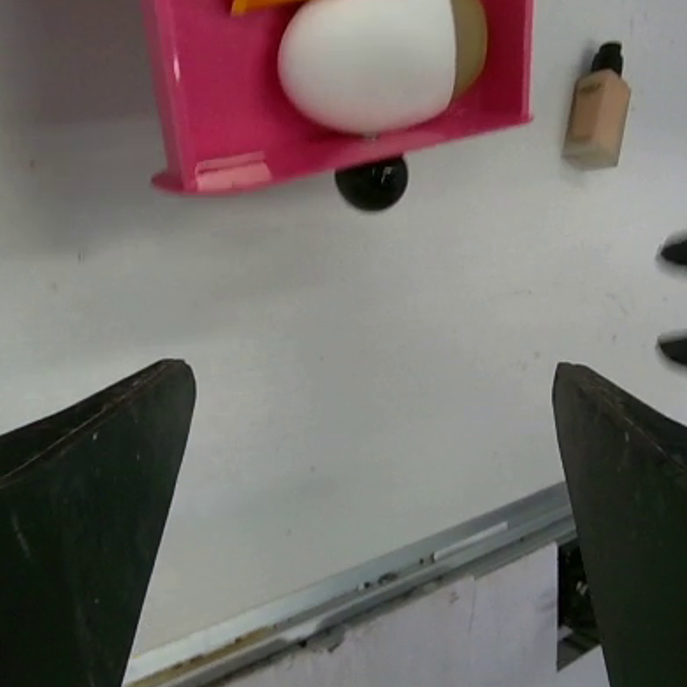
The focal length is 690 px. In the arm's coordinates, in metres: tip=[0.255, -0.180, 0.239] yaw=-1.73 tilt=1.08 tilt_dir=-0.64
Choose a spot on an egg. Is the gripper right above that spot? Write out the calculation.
Egg: pixel (368, 53)
Going straight down, the gripper lands at: (71, 338)
Error right in the picture ≈ 0.065 m
Error up in the picture ≈ 0.111 m
Picture right, in the arm's axes = (cos(yaw), sin(yaw)) = (cos(-1.73), sin(-1.73)) = (-0.159, -0.987)
Picture up, in the arm's axes = (-sin(yaw), cos(yaw)) = (0.987, -0.159)
Move = error right · picture right + error up · picture up = 0.065 · (-0.159, -0.987) + 0.111 · (0.987, -0.159) = (0.099, -0.082) m
New position = tip + move = (0.255, -0.180) + (0.099, -0.082) = (0.354, -0.262) m
Length of the move = √(0.099² + (-0.082)²) = 0.129 m
Lined up (within 0.02 m)? 0.129 ≥ 0.02, so no
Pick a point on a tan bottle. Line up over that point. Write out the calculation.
Tan bottle: pixel (601, 109)
Going straight down, the gripper lands at: (71, 338)
Error right in the picture ≈ 0.360 m
Error up in the picture ≈ 0.164 m
Picture right, in the arm's axes = (cos(yaw), sin(yaw)) = (cos(-1.73), sin(-1.73)) = (-0.159, -0.987)
Picture up, in the arm's axes = (-sin(yaw), cos(yaw)) = (0.987, -0.159)
Move = error right · picture right + error up · picture up = 0.360 · (-0.159, -0.987) + 0.164 · (0.987, -0.159) = (0.105, -0.381) m
New position = tip + move = (0.255, -0.180) + (0.105, -0.381) = (0.360, -0.561) m
Length of the move = √(0.105² + (-0.381)²) = 0.395 m
Already lined up (within 0.02 m)? 0.395 ≥ 0.02, so no
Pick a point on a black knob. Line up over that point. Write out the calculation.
Black knob: pixel (371, 185)
Going straight down, the gripper lands at: (71, 338)
Error right in the picture ≈ 0.079 m
Error up in the picture ≈ 0.064 m
Picture right, in the arm's axes = (cos(yaw), sin(yaw)) = (cos(-1.73), sin(-1.73)) = (-0.159, -0.987)
Picture up, in the arm's axes = (-sin(yaw), cos(yaw)) = (0.987, -0.159)
Move = error right · picture right + error up · picture up = 0.079 · (-0.159, -0.987) + 0.064 · (0.987, -0.159) = (0.051, -0.088) m
New position = tip + move = (0.255, -0.180) + (0.051, -0.088) = (0.306, -0.268) m
Length of the move = √(0.051² + (-0.088)²) = 0.102 m
Already lined up (within 0.02 m)? 0.102 ≥ 0.02, so no
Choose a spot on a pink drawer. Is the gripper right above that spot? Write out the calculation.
Pink drawer: pixel (338, 159)
Going straight down, the gripper lands at: (71, 338)
Error right in the picture ≈ 0.054 m
Error up in the picture ≈ 0.069 m
Picture right, in the arm's axes = (cos(yaw), sin(yaw)) = (cos(-1.73), sin(-1.73)) = (-0.159, -0.987)
Picture up, in the arm's axes = (-sin(yaw), cos(yaw)) = (0.987, -0.159)
Move = error right · picture right + error up · picture up = 0.054 · (-0.159, -0.987) + 0.069 · (0.987, -0.159) = (0.060, -0.064) m
New position = tip + move = (0.255, -0.180) + (0.060, -0.064) = (0.315, -0.244) m
Length of the move = √(0.060² + (-0.064)²) = 0.088 m
Lined up (within 0.02 m)? 0.088 ≥ 0.02, so no
